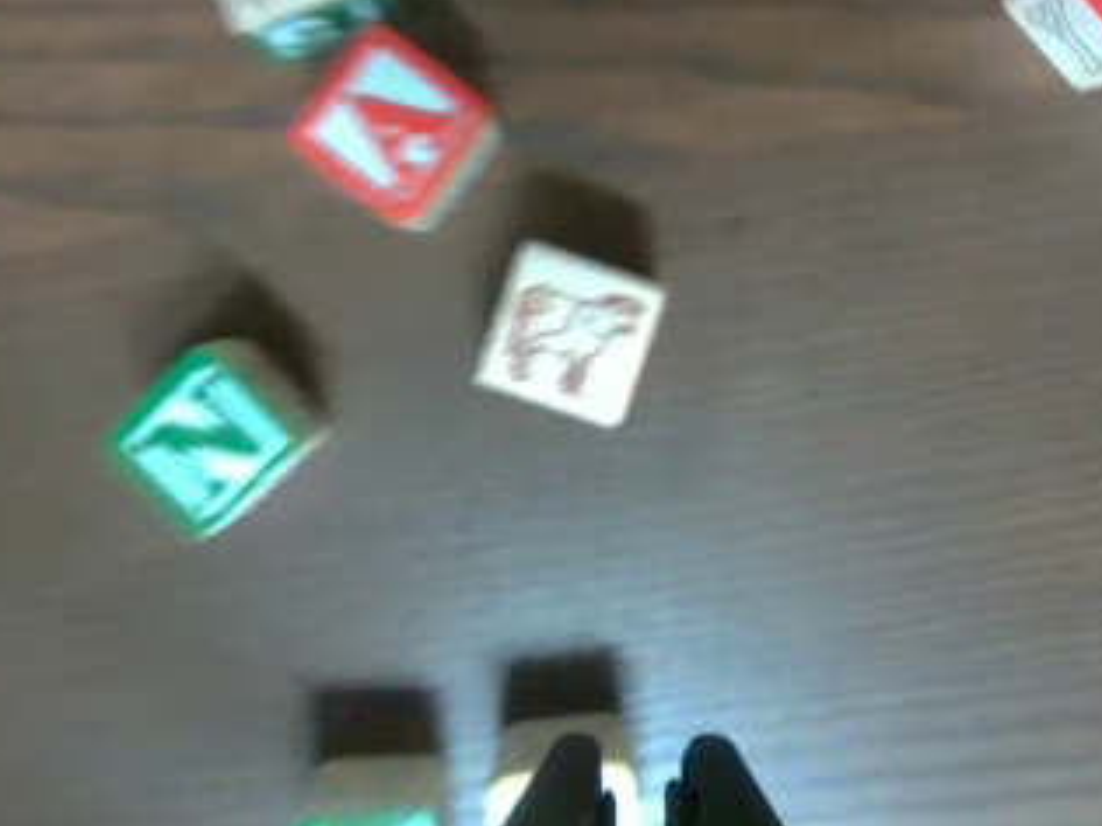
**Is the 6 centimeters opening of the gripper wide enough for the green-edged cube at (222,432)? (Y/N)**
Y

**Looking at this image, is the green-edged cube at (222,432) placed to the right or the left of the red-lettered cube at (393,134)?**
Left

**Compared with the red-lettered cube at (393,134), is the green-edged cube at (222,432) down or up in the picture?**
Down

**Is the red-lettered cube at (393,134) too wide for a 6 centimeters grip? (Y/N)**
N

